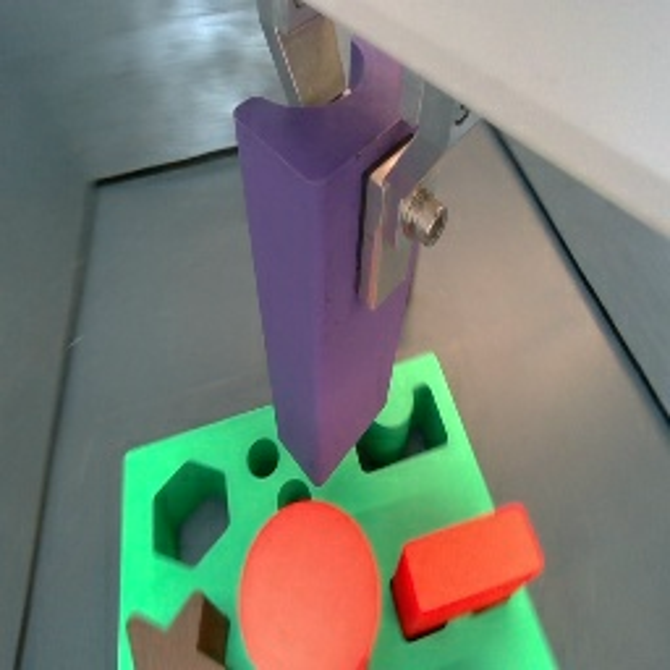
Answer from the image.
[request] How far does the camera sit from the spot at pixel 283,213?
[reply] 13.1 cm
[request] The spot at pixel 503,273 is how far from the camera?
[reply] 41.0 cm
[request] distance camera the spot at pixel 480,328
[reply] 38.0 cm
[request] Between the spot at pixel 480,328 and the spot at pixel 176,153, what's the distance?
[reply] 38.6 cm
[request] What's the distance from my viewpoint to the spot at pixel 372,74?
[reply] 13.7 cm
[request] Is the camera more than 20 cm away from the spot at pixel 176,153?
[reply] Yes
